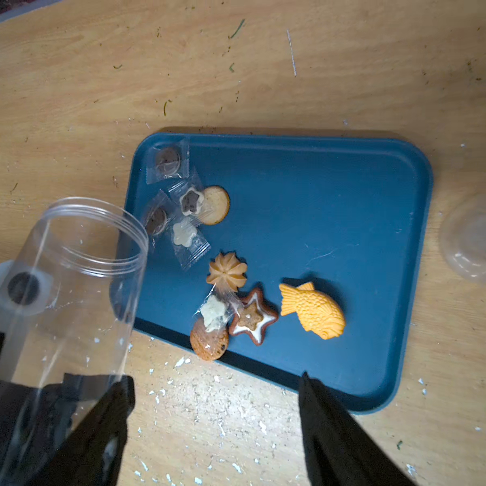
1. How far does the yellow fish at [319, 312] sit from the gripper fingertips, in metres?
Roughly 0.171 metres
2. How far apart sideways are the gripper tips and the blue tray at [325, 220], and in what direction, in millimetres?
107 millimetres to the right
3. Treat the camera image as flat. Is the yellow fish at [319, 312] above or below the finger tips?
Above
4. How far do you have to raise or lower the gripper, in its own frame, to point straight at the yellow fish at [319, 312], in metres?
0.070 metres down
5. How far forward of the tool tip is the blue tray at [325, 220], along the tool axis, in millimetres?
Roughly 177 millimetres
